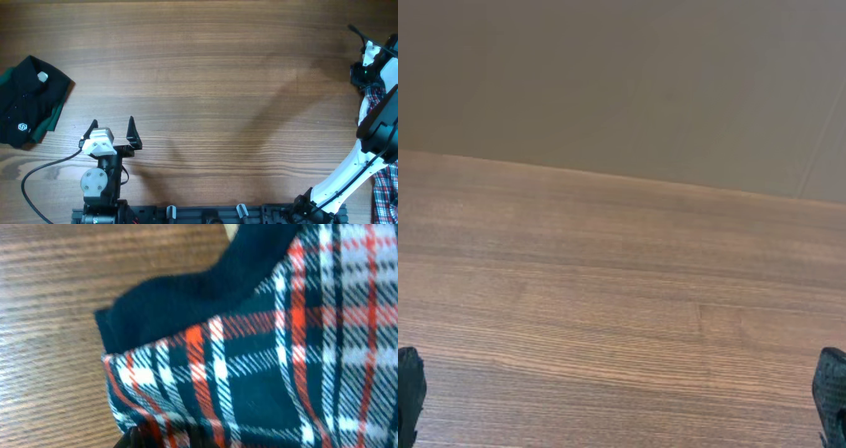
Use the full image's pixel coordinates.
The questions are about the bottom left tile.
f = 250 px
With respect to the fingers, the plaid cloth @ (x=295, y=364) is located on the right.
